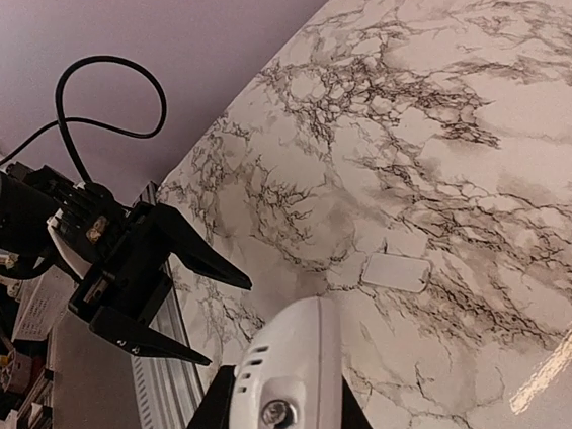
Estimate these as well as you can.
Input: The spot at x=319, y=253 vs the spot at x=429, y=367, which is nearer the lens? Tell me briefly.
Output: Looks like the spot at x=429, y=367.
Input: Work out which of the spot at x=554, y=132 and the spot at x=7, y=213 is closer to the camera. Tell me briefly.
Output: The spot at x=7, y=213 is closer to the camera.
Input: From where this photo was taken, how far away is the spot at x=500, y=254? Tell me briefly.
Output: The spot at x=500, y=254 sits about 22.6 centimeters away.
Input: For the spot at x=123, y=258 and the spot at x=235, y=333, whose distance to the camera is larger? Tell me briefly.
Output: That's the spot at x=235, y=333.
